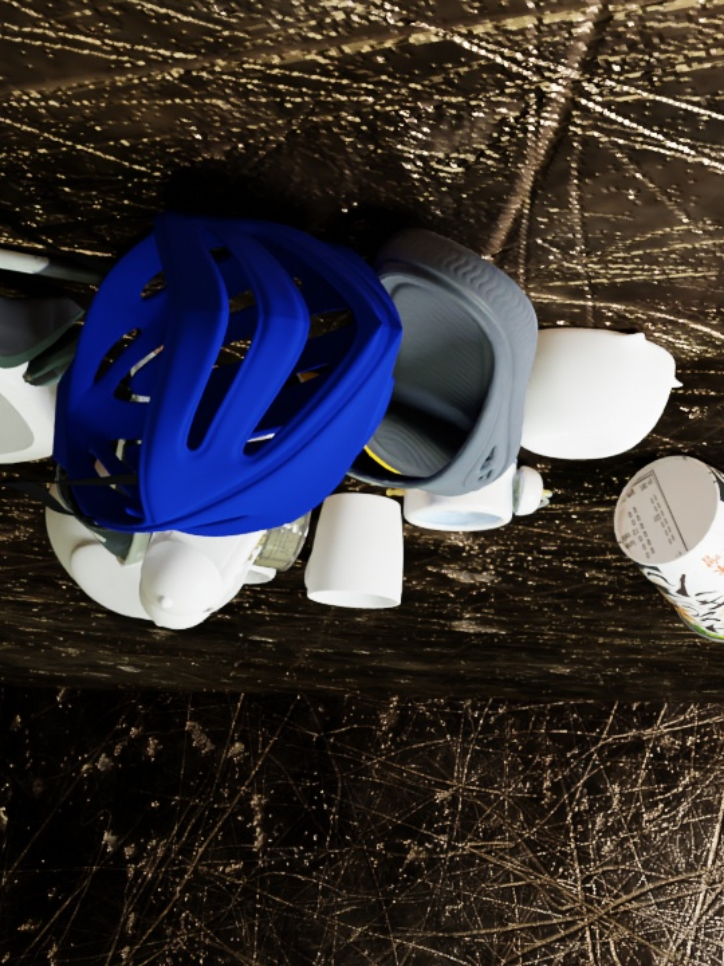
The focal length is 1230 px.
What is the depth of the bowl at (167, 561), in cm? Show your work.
Edges: (46, 530), (255, 554)
Actual size ≈ 17.4 cm
Size in the image = √((255 - 46)² + (554 - 530)²) = 210 px
Depth = focal length × actual size / size in the image = 1230 × 17.4 / 210 = 101.9 cm
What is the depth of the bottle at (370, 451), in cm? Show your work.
Edges: (316, 371), (398, 475)
Actual size ≈ 8.7 cm
Size in the image = √((398 - 316)² + (475 - 371)²) = 132 px
Depth = focal length × actual size / size in the image = 1230 × 8.7 / 132 = 81.1 cm
